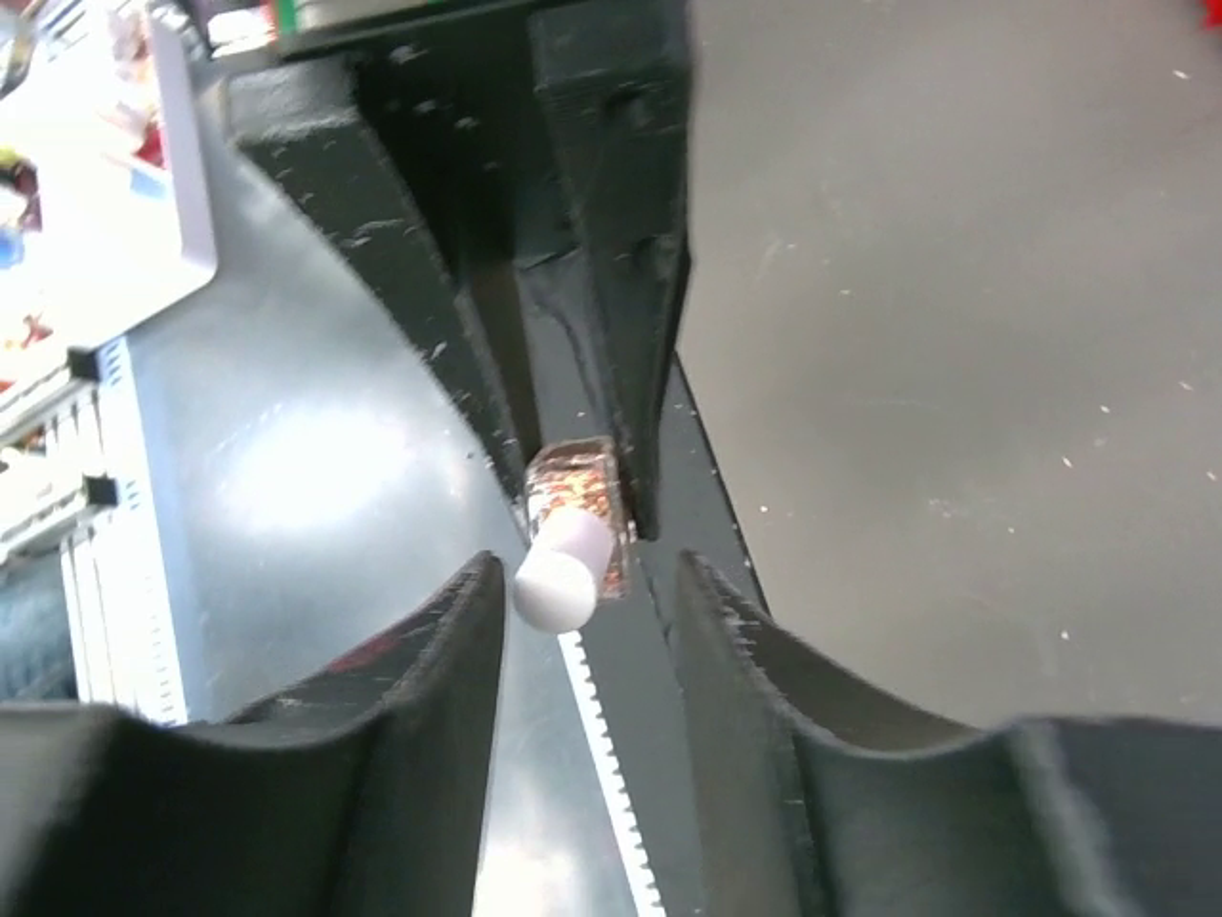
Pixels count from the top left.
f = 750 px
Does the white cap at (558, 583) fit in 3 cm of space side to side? Yes
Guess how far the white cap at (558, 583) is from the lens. 13 cm
